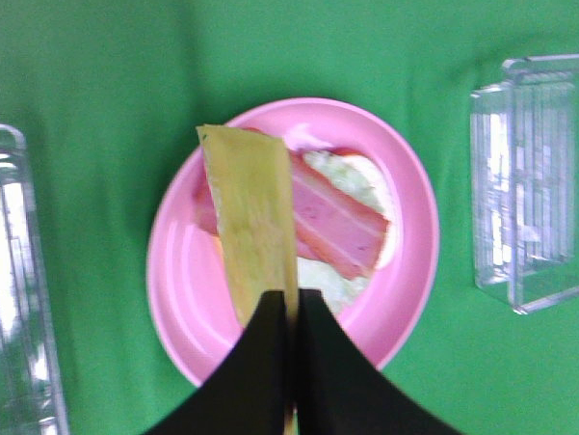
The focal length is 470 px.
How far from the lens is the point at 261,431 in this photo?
2.50 inches

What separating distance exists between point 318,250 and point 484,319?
0.200m

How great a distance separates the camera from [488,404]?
44.5 cm

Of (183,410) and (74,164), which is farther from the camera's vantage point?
(74,164)

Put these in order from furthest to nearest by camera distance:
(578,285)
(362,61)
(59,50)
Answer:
1. (578,285)
2. (362,61)
3. (59,50)

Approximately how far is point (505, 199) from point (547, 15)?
17.2 centimetres

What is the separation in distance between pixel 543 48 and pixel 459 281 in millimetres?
214

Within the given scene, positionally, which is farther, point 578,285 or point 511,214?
point 578,285

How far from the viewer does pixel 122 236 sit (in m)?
0.292

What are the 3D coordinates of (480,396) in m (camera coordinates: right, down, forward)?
(0.171, 0.161, 0.439)

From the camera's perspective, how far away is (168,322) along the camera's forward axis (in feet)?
0.929

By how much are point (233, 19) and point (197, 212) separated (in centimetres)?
12.6

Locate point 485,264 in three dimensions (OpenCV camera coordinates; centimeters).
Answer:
(16.8, 4.0, 41.2)

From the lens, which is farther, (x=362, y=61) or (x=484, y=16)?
(x=484, y=16)

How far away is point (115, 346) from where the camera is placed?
0.299 metres

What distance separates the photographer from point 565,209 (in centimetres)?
45.0

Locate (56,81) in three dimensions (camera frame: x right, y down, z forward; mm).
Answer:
(-131, -77, 267)

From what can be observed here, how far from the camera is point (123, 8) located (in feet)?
0.905

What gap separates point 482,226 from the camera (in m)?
0.403

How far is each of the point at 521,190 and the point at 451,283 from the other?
0.107 meters

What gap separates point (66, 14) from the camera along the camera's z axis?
0.868 feet

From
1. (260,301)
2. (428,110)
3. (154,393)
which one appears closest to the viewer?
(260,301)

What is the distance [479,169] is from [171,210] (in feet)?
0.854
